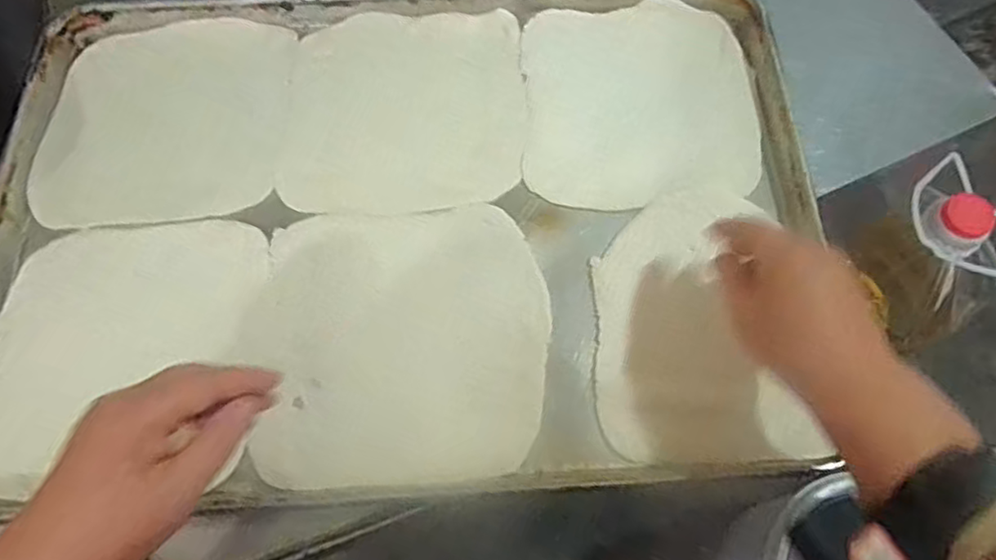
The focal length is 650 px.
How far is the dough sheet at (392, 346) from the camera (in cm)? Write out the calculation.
Edge pixels: (236, 344), (551, 342)
Actual size ≈ 22.3 cm
Size in pixels = √((551 − 236)² + (344 − 342)²) = 315 px
Distance from the camera = focal length × actual size / size in pixels = 650 × 22.3 / 315 = 46.0 cm
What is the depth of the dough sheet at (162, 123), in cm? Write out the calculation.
Edge pixels: (41, 137), (281, 137)
Actual size ≈ 19.5 cm
Size in pixels = 281 − 41 = 240 px
Distance from the camera = focal length × actual size / size in pixels = 650 × 19.5 / 240 = 52.8 cm
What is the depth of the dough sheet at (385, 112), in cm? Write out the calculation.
Edge pixels: (284, 117), (526, 117)
Actual size ≈ 19.8 cm
Size in pixels = 526 − 284 = 242 px
Distance from the camera = focal length × actual size / size in pixels = 650 × 19.8 / 242 = 53.2 cm
